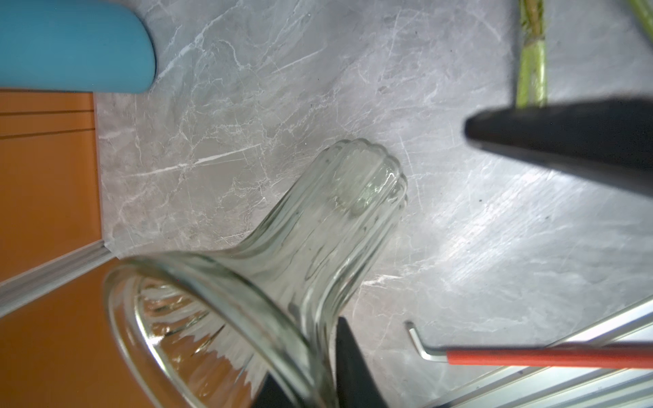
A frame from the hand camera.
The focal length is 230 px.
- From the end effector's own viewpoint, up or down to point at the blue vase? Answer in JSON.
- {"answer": "up"}
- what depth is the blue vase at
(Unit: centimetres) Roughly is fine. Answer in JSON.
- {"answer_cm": 24}
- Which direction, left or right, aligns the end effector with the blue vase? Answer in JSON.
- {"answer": "left"}
